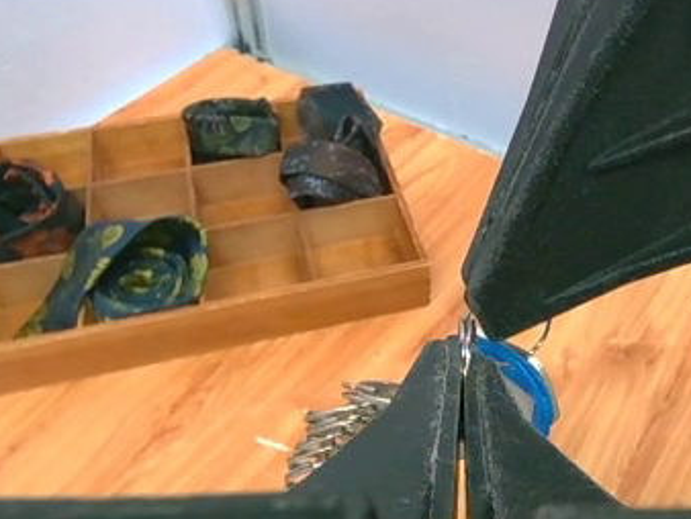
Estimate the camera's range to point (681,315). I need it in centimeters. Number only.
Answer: 62.8
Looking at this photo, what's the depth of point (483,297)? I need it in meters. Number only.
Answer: 0.145
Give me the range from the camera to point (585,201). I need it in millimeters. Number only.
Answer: 137
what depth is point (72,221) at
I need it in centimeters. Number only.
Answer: 67.7
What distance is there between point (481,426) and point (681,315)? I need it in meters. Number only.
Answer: 0.588
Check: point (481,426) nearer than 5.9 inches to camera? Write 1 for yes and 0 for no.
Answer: 1
